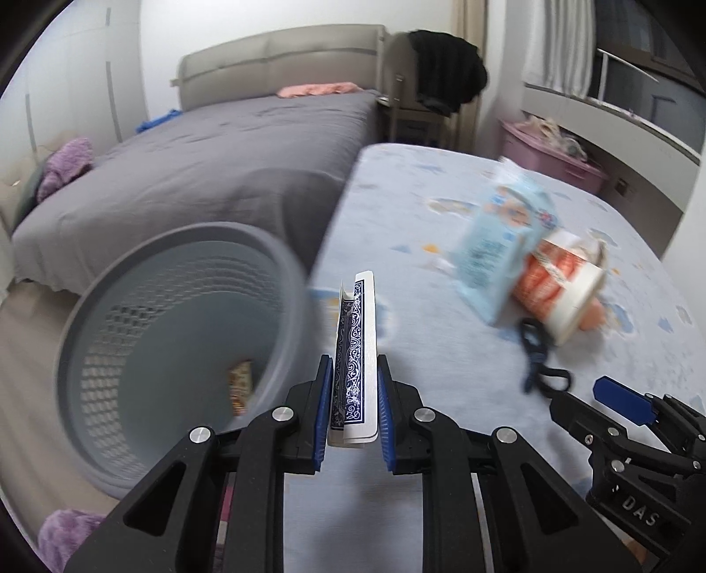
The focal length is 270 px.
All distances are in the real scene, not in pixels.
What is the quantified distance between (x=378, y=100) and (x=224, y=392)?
1757 mm

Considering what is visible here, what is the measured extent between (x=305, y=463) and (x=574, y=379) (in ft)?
0.679

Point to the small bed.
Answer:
(574, 229)

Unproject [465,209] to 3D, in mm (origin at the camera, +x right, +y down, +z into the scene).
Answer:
(146, -112, 319)

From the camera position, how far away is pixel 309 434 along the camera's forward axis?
0.237ft

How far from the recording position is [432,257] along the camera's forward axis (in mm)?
245

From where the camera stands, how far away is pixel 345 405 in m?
0.106

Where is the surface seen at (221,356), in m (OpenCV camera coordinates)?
(-0.194, 0.090, 0.359)

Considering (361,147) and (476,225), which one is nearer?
(476,225)

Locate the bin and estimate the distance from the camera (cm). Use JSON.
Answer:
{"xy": [177, 335], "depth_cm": 29.9}

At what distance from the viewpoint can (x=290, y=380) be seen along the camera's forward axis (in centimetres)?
14.0

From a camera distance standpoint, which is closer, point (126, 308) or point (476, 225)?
point (476, 225)

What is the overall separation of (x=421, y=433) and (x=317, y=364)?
0.346 feet

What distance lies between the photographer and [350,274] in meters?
0.226

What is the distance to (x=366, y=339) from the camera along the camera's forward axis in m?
0.122

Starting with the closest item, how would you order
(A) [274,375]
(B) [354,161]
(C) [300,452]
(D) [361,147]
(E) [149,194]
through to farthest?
(C) [300,452], (A) [274,375], (E) [149,194], (B) [354,161], (D) [361,147]

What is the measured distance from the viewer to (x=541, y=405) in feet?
0.463

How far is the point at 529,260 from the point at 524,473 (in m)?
0.168

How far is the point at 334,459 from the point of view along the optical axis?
0.413ft
